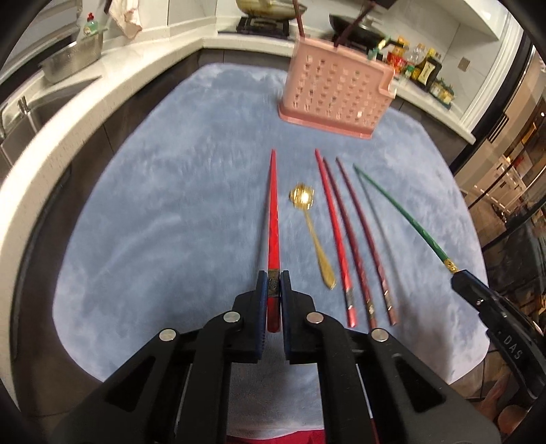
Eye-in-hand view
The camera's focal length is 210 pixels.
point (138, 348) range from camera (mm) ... 132
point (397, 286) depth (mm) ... 208
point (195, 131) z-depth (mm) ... 275
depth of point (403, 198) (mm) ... 286
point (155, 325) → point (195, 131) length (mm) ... 259
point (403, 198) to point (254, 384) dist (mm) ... 318
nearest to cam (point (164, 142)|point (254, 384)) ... point (254, 384)
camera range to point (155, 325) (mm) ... 148
